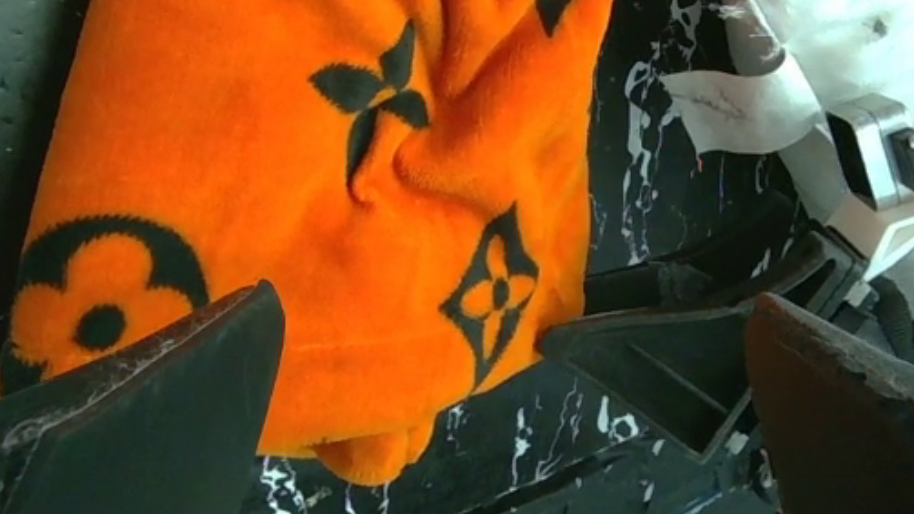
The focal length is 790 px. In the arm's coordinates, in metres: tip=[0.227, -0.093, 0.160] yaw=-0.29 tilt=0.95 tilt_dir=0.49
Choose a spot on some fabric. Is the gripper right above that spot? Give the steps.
Fabric: pixel (320, 140)
Going straight down, the gripper lands at: (253, 188)
Error right in the image ≈ 0.022 m
Error up in the image ≈ 0.011 m
Image right, in the arm's axes = (cos(yaw), sin(yaw)) = (cos(-0.29), sin(-0.29)) = (0.958, -0.286)
Image up, in the arm's axes = (-sin(yaw), cos(yaw)) = (0.286, 0.958)
Move = error right × image right + error up × image up = 0.022 × (0.958, -0.286) + 0.011 × (0.286, 0.958) = (0.024, 0.004) m
New position = tip + move = (0.227, -0.093) + (0.024, 0.004) = (0.251, -0.089) m
Length of the move = √(0.024² + 0.004²) = 0.024 m
Lined up (within 0.02 m)? 0.024 ≥ 0.02, so no
